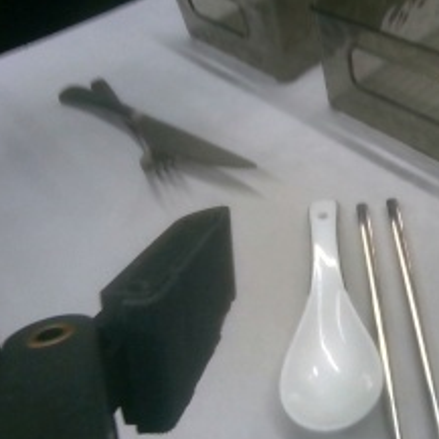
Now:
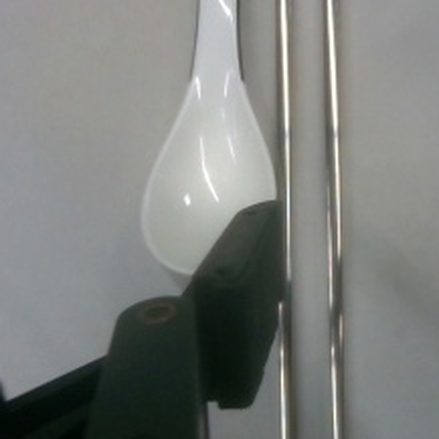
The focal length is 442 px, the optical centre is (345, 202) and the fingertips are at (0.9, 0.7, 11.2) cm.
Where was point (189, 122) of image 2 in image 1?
[310, 321]
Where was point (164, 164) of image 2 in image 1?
[294, 350]
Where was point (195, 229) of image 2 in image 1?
[323, 394]
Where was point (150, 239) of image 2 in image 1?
[287, 405]
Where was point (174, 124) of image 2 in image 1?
[299, 323]
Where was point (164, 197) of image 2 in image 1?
[297, 371]
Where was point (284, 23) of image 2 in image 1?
[370, 269]
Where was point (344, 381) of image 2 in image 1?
out of view
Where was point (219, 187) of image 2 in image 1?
[337, 361]
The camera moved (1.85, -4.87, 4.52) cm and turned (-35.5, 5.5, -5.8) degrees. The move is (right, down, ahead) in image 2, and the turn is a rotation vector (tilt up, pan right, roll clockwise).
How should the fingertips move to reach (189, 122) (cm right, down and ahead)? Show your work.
In image 1: (310, 321)
Lens distortion: small
With the camera's turn undone = (310, 321) rotated by (35.5, -5.5, 5.8) degrees = (266, 30)
Disparity in y = 30 - 122 = -92 px
Pixels from centre = 30 - 202 = -172 px
Depth = (focal length * move down - pixels from centre * move ahead) / disparity = (442 * (-4.87) - (-172) * 4.52) / (-92) = (-2152.54 - (-777.44)) / (-92) = -1375.1 / (-92) = 14.9 cm
Right of the camera = (x - centre x) * depth / focal length = (189 - 345) * 14.9 / 442 = -5.3 cm
Down from the camera = (y - centre y) * depth / focal length = (122 - 202) * 14.9 / 442 = -2.7 cm
From the fingertips = (right, down, depth) - fingertips = (-5.3, -2.7, 14.9) - (0.9, 0.7, 11.2) = (-6.2, -3.4, 3.7) cm
Is that point where the fingertips would close? no
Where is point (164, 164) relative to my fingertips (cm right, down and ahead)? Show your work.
In image 1: (294, 350)
Lens distortion: small
With the camera's turn undone = (294, 350) rotated by (35.5, -5.5, 5.8) degrees = (249, 59)
Disparity in y = 59 - 164 = -105 px
Pixels from centre = 59 - 202 = -143 px
Depth = (focal length * move down - pixels from centre * move ahead) / disparity = (442 * (-4.87) - (-143) * 4.52) / (-105) = (-2152.54 - (-646.36)) / (-105) = -1506.18 / (-105) = 14.3 cm
Right of the camera = (x - centre x) * depth / focal length = (164 - 345) * 14.3 / 442 = -5.9 cm
Down from the camera = (y - centre y) * depth / focal length = (164 - 202) * 14.3 / 442 = -1.2 cm
From the fingertips = (right, down, depth) - fingertips = (-5.9, -1.2, 14.3) - (0.9, 0.7, 11.2) = (-6.8, -1.9, 3.1) cm
Is that point where the fingertips would close? no
